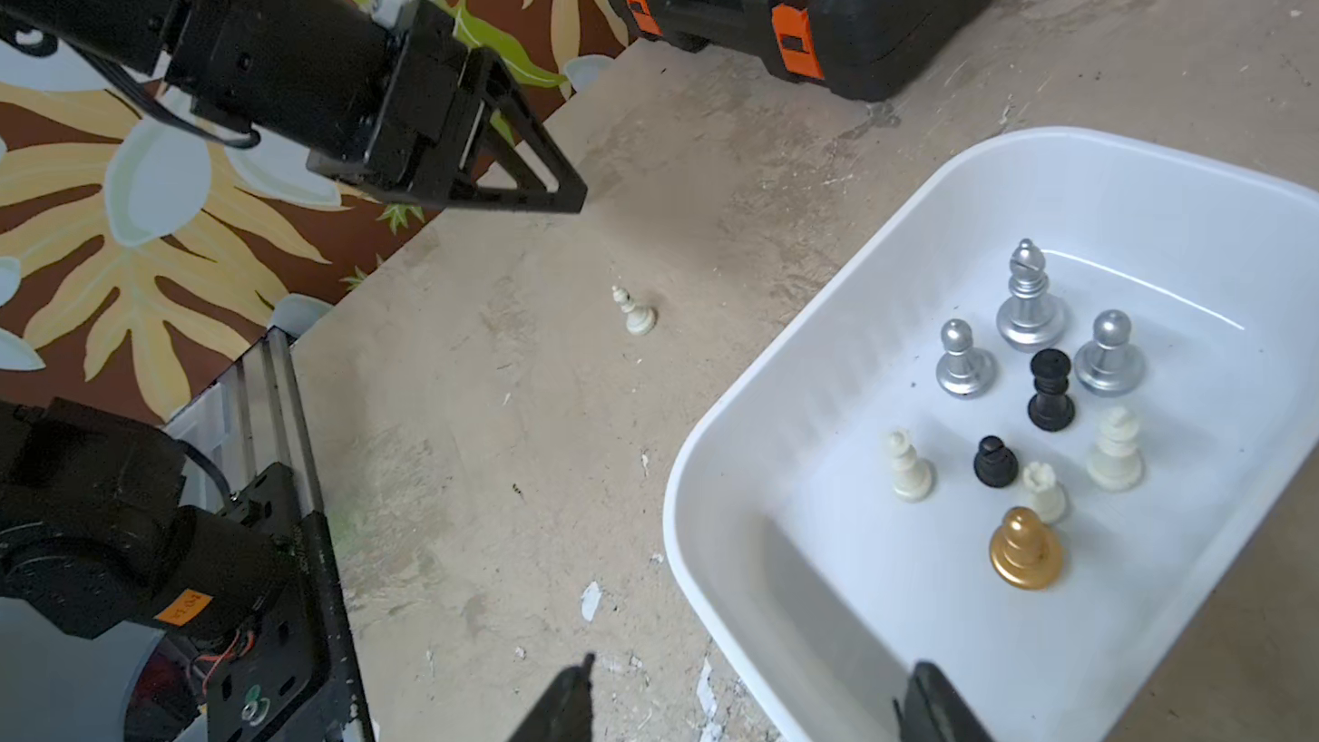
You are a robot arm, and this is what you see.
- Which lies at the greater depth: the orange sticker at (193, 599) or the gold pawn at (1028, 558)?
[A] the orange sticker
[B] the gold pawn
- [A]
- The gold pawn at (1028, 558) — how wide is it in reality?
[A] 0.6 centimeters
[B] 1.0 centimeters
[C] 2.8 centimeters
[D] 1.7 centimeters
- [C]
